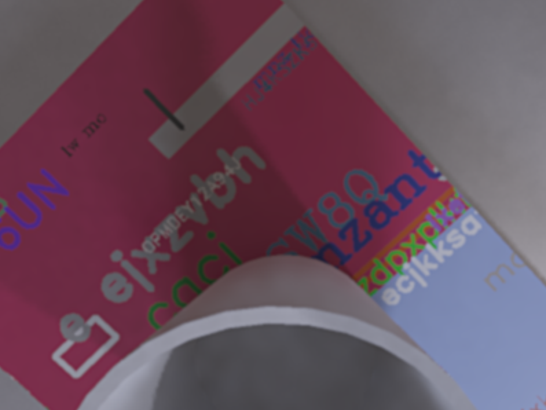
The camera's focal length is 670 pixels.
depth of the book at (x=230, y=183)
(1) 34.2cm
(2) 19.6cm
(2) 19.6cm
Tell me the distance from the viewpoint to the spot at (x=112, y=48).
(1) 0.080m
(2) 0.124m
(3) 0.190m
(3) 0.190m
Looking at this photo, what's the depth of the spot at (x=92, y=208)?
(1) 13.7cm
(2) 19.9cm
(2) 19.9cm
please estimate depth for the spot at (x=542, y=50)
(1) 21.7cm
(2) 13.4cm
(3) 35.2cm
(1) 21.7cm
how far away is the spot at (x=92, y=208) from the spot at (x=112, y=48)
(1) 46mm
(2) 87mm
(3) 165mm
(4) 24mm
(1) 46mm
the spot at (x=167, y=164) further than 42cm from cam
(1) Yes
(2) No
(2) No
